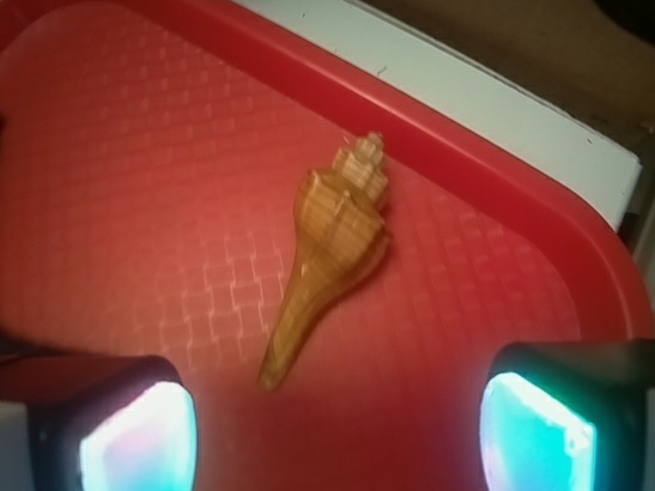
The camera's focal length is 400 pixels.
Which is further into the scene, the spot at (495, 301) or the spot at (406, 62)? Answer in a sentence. The spot at (406, 62) is further.
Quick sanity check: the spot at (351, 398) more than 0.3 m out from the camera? No.
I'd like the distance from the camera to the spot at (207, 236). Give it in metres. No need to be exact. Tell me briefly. Roughly 0.14 m from the viewpoint.
